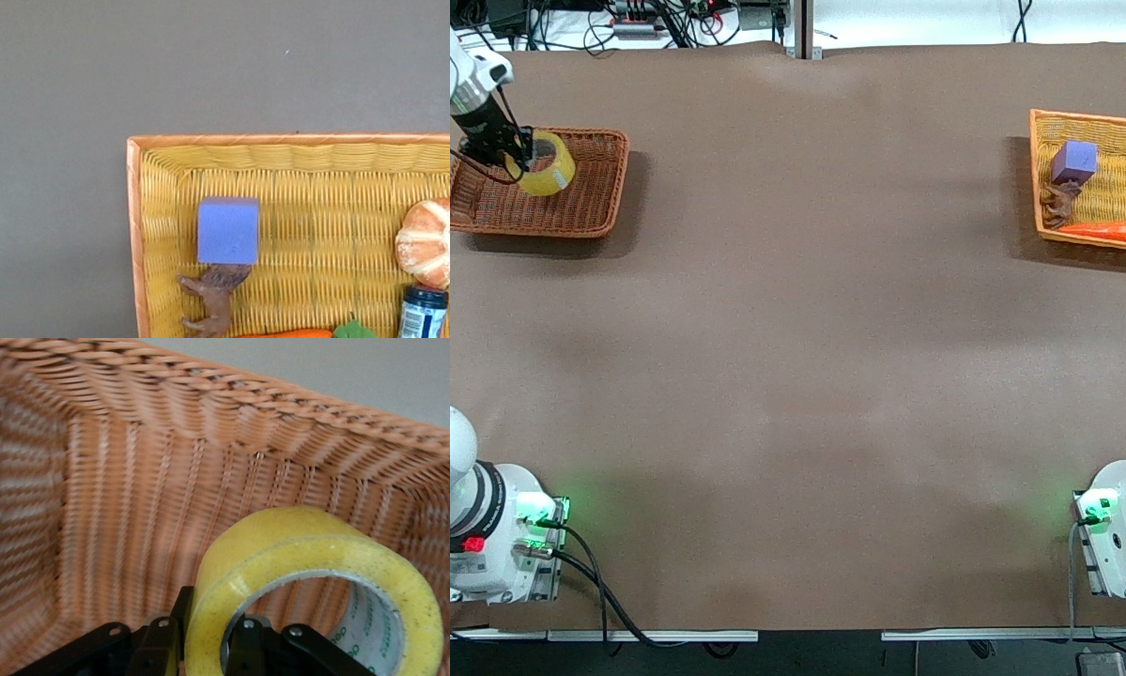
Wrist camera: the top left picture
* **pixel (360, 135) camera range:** 47.5 cm
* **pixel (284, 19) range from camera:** 55.5 cm
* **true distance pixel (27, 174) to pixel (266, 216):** 28.0 cm
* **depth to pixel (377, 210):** 52.7 cm
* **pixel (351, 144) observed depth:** 48.0 cm
